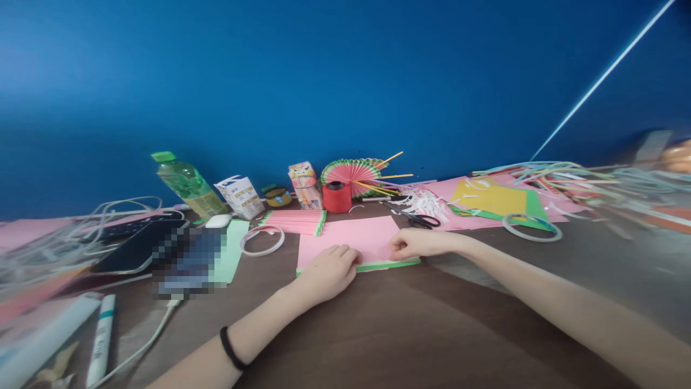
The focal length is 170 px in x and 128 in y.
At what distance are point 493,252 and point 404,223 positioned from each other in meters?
0.173

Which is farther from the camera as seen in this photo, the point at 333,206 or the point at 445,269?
the point at 333,206

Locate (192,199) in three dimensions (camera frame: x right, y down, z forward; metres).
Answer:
(-0.323, 0.010, 0.379)

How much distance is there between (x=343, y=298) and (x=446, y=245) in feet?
0.578

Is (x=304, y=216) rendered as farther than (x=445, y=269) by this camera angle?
Yes

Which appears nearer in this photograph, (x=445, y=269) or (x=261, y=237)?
(x=445, y=269)

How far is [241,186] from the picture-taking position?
14.50 inches

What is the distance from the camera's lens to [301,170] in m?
0.431

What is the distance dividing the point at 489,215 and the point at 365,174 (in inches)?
11.88

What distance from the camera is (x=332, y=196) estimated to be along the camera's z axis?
1.293 feet

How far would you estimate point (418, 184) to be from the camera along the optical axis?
1.700ft

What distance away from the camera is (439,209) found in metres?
0.415

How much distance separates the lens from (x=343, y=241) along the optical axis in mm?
347

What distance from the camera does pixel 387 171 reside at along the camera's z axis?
1380mm

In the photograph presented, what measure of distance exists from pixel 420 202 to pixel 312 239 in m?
0.293

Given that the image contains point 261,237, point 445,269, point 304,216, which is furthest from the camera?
point 304,216

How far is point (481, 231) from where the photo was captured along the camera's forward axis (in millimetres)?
353

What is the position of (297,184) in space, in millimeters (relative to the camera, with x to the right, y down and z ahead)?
(-105, -40, 437)

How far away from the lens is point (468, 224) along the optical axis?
368mm

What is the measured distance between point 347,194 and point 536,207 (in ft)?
1.448

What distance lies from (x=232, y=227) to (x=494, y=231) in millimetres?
556

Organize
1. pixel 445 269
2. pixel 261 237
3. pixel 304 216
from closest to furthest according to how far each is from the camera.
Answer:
1. pixel 445 269
2. pixel 261 237
3. pixel 304 216

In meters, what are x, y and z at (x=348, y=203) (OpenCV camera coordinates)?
(0.022, 0.024, 0.419)
